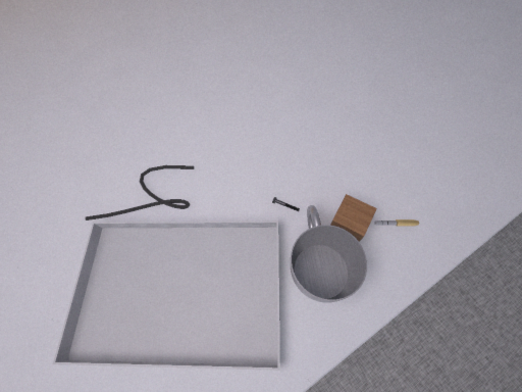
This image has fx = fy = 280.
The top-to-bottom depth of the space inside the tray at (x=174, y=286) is 0.9 inches.
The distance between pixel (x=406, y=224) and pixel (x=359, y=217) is 3.2 inches.
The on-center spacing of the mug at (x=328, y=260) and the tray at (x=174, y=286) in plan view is 7.6 inches.
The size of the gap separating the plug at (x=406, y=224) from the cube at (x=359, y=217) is 0.4 inches.
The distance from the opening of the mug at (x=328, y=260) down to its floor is 2.6 inches.
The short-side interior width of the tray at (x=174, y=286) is 6.9 inches.
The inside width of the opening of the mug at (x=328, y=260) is 3.3 inches.
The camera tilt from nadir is 25 deg.
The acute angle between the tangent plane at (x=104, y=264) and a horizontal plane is 0 deg.
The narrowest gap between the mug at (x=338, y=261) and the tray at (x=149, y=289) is 0.6 inches.
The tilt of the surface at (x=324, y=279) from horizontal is 0 deg.
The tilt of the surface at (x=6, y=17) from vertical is 90 deg.
